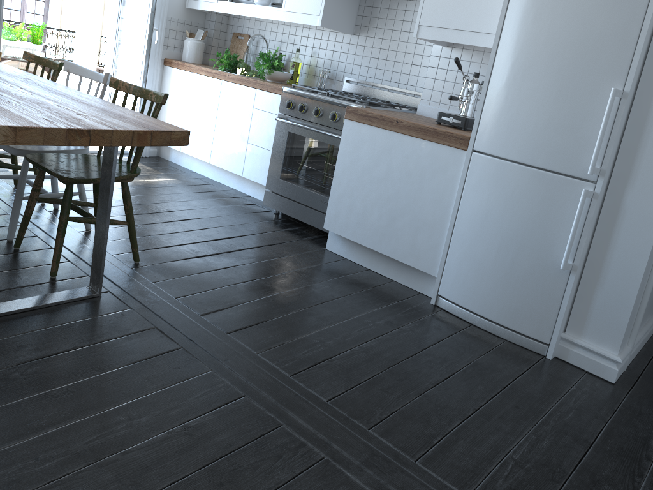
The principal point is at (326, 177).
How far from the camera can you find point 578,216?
2.37 m

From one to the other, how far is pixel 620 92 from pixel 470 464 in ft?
5.05

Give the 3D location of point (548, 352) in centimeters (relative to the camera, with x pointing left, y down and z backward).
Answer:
(-99, 78, -251)

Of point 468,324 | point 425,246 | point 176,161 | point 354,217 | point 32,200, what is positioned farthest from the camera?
point 176,161

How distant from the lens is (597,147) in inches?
91.2

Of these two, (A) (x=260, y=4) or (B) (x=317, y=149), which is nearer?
(B) (x=317, y=149)

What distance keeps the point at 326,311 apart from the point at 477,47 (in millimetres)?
1881

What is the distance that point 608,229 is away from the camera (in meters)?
2.41

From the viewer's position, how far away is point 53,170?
236cm

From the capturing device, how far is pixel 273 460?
61.3 inches

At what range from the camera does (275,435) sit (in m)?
1.66

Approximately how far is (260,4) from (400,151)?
2.03 metres

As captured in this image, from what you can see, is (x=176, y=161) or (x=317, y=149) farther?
(x=176, y=161)

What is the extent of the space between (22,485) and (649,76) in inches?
99.2

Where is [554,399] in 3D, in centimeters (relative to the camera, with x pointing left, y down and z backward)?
(-88, 86, -217)

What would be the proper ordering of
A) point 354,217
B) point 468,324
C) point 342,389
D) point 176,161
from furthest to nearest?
point 176,161, point 354,217, point 468,324, point 342,389

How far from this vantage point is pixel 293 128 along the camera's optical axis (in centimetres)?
372

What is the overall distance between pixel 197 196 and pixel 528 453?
284 cm

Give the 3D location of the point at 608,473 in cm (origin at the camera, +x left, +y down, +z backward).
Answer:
(-89, 94, -178)

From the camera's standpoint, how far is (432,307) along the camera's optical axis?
285cm

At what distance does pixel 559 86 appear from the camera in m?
2.42

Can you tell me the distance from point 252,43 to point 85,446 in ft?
12.6

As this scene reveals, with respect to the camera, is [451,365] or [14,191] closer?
[451,365]
